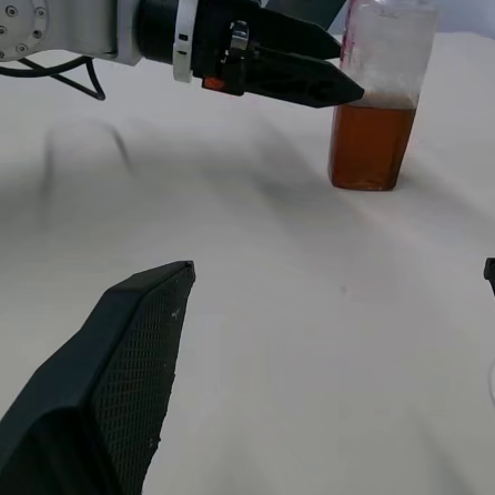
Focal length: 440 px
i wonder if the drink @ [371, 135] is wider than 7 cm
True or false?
False

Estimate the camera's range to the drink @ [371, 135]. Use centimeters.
32.6 cm

